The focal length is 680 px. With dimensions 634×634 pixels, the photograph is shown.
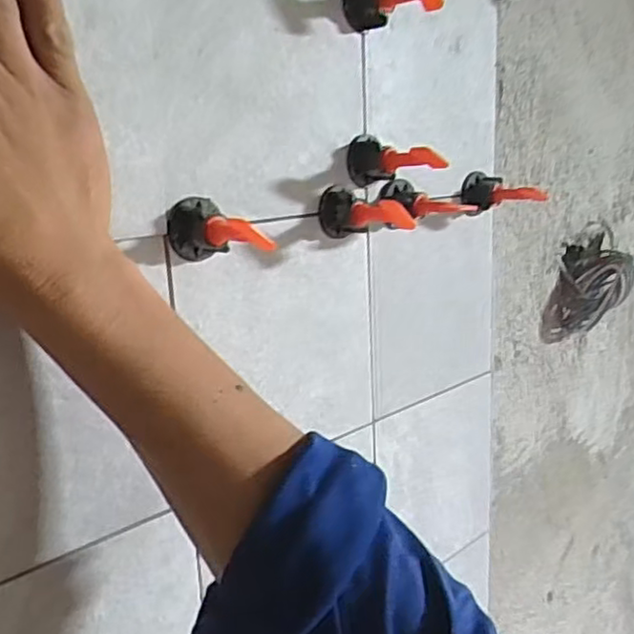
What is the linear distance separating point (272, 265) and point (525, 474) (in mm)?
420

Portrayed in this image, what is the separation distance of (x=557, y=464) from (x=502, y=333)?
0.204 metres

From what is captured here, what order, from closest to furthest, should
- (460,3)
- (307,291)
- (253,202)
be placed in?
1. (253,202)
2. (307,291)
3. (460,3)

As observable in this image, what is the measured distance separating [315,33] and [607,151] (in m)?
0.437

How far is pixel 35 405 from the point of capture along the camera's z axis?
1.025 ft

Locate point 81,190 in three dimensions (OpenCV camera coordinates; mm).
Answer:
(-96, -52, 278)

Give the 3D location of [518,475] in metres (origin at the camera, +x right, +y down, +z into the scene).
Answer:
(0.202, 0.159, 0.679)

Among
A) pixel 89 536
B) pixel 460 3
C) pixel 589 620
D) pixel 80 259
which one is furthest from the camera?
pixel 589 620

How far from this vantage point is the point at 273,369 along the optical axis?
0.410m

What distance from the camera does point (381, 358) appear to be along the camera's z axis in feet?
1.566

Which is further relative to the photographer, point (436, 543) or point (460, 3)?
point (436, 543)

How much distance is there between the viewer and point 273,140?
38.6 cm

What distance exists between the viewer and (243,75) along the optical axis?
0.365 m

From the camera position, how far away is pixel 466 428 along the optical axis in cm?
56.6

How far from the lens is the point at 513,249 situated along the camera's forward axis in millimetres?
612

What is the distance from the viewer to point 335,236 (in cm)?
42.7

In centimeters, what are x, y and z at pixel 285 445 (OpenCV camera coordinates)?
(-1.3, 5.3, 28.1)

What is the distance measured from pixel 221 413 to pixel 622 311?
672 mm

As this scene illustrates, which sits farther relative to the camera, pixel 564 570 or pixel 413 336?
pixel 564 570

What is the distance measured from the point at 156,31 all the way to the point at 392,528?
253mm

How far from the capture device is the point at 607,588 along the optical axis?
35.36 inches

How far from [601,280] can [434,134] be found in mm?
339

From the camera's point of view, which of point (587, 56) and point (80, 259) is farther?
point (587, 56)
